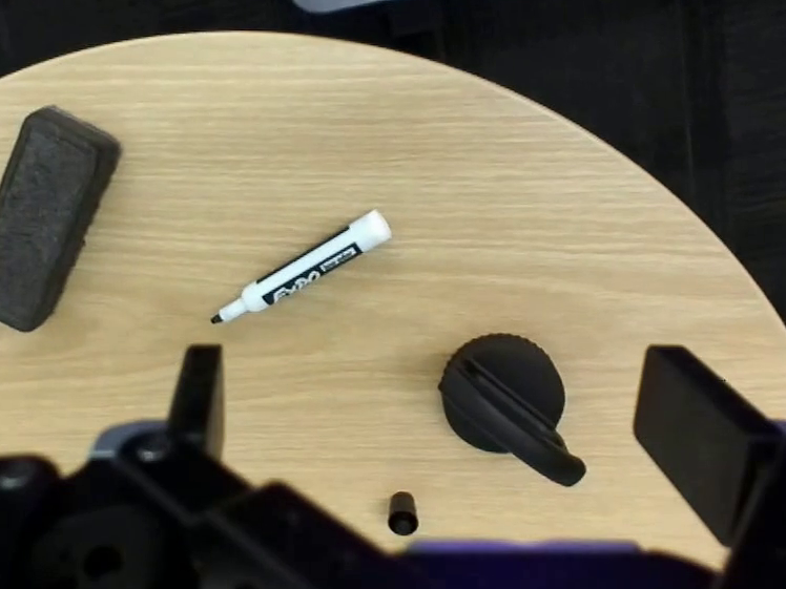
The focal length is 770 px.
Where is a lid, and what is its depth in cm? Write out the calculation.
Pixel: (498, 399)
Edges: (453, 430), (564, 400)
Apparent size = √((564 - 453)² + (430 - 400)²) = 115 px
True size ≈ 6.4 cm
Depth = focal length · true size / apparent size = 770 · 6.4 / 115 = 42.9 cm
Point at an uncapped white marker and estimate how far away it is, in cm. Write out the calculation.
Pixel: (303, 269)
Edges: (213, 320), (386, 221)
Apparent size = √((386 - 213)² + (320 - 221)²) = 199 px
True size ≈ 11.7 cm
Depth = focal length · true size / apparent size = 770 · 11.7 / 199 = 45.3 cm
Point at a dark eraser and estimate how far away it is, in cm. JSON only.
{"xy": [41, 221], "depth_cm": 43.0}
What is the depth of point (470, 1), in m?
1.068
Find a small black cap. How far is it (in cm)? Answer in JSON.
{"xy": [404, 513], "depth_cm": 46.3}
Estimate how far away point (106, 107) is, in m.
0.431
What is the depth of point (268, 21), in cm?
111.5
